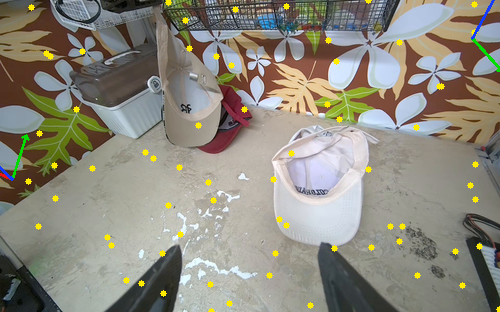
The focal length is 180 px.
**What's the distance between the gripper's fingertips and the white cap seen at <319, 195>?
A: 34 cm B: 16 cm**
A

